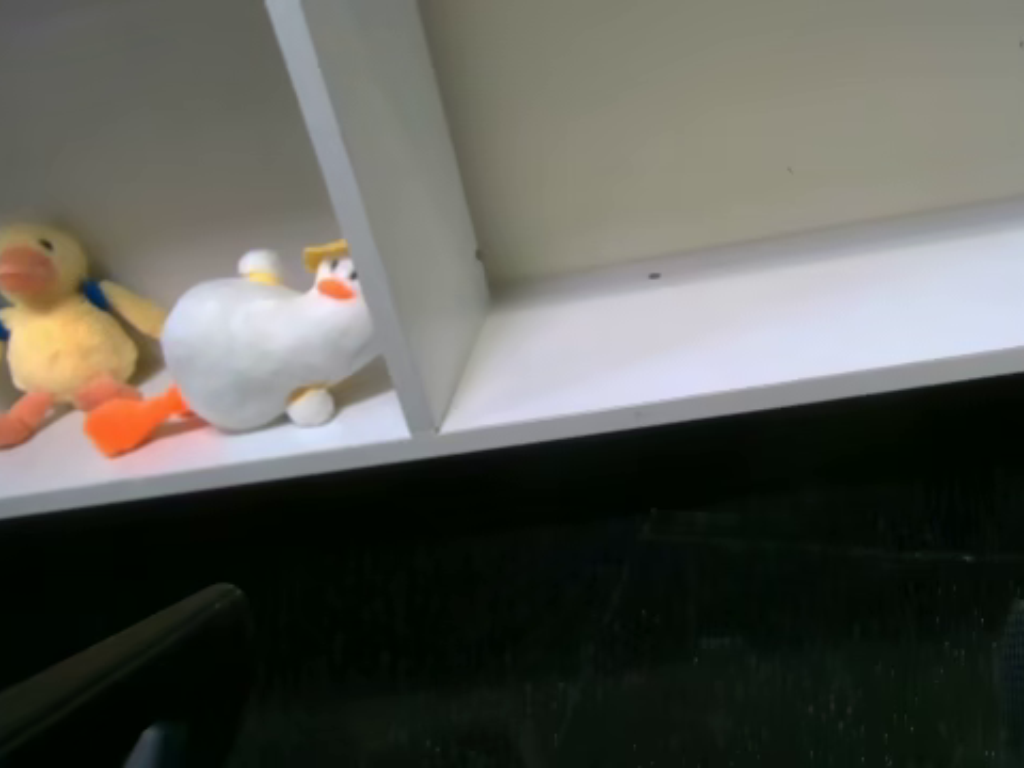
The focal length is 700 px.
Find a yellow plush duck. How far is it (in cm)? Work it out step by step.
Location: (71, 348)
Opposite edges: (37, 430), (80, 245)
Span in the image = √((80 - 37)² + (430 - 245)²) = 190 px
Real span ≈ 11.6 cm
Depth = focal length × real span / span in the image = 700 × 11.6 / 190 = 42.7 cm
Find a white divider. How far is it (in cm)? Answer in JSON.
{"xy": [350, 43], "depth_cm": 28.1}
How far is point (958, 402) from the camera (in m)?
0.417
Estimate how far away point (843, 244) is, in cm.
44.2
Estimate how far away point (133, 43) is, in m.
0.397
